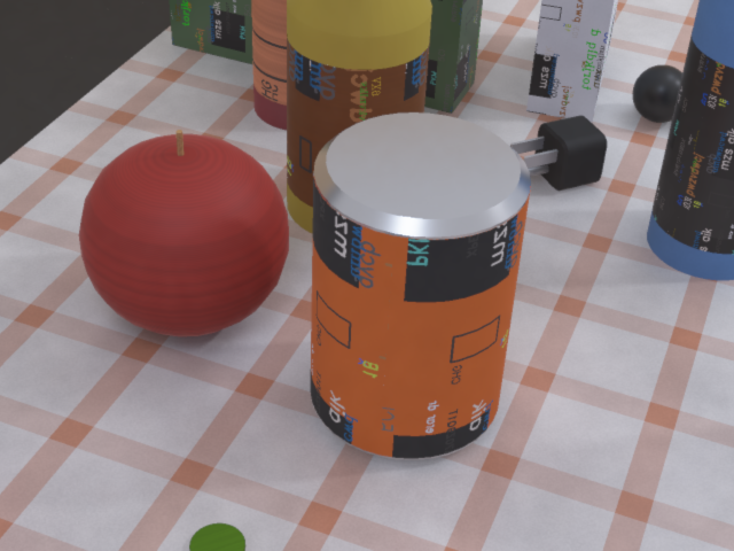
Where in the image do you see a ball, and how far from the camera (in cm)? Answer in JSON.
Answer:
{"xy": [657, 92], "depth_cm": 63.5}

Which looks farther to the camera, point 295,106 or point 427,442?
point 295,106

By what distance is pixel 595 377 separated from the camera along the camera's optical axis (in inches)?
19.41

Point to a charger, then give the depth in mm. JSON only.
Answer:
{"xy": [565, 153], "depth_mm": 581}

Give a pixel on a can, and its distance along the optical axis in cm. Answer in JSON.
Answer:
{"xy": [413, 281], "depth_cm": 39.6}

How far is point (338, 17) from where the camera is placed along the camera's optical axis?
494mm

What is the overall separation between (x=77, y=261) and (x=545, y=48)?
0.868 feet

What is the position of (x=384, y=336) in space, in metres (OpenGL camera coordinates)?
(0.006, -0.021, -0.413)

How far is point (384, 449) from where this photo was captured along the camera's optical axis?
0.445 m

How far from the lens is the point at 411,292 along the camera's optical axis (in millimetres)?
399

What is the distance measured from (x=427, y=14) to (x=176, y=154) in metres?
0.124

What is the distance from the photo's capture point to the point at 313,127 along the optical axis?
527mm

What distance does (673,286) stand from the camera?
54.2 centimetres

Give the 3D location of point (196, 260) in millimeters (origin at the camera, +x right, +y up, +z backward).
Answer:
(-63, 6, -454)

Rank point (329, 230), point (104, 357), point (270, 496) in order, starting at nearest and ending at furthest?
point (329, 230) → point (270, 496) → point (104, 357)

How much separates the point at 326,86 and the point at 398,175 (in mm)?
120

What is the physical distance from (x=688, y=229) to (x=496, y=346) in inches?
5.90

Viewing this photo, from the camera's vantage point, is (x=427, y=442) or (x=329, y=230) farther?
(x=427, y=442)

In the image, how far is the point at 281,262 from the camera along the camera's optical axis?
1.591ft

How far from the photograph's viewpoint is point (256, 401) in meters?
0.475
